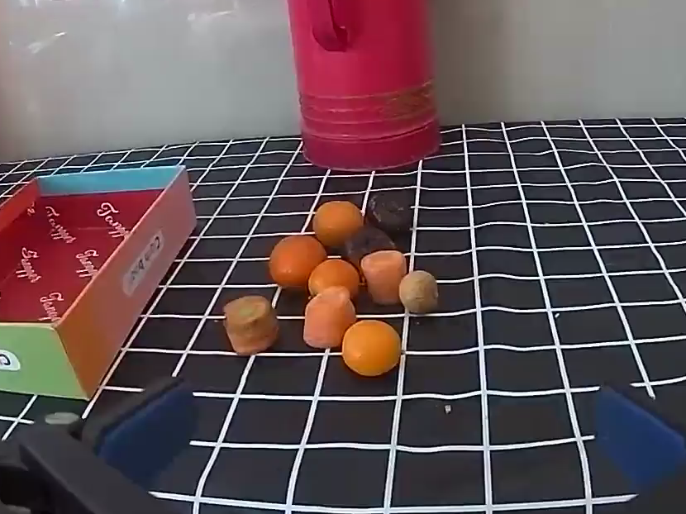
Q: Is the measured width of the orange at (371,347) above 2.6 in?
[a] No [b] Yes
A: a
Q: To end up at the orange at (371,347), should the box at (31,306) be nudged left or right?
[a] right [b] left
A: a
